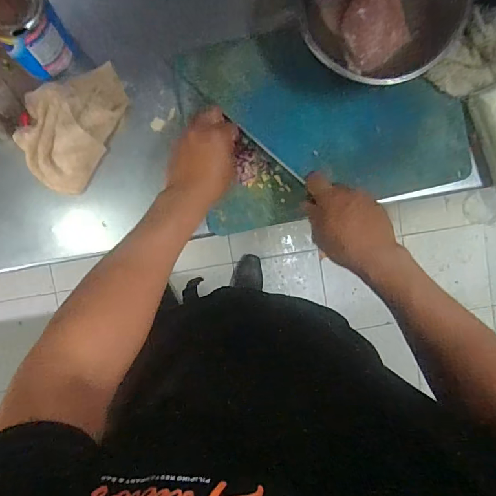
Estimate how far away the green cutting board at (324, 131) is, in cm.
53.5
